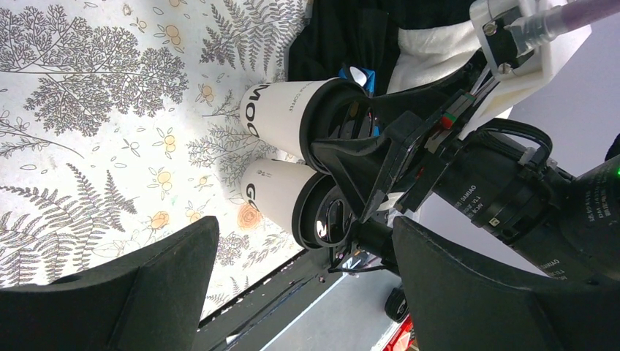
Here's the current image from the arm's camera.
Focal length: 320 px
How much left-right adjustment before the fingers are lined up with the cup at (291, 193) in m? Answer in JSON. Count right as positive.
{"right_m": -0.018}
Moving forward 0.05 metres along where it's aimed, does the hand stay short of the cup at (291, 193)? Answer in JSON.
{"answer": true}
